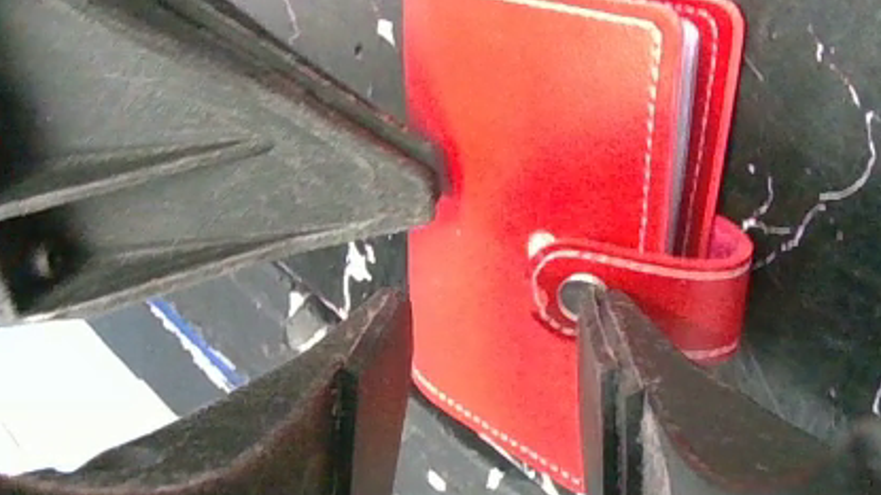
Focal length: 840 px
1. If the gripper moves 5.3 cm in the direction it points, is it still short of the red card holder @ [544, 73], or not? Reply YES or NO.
NO
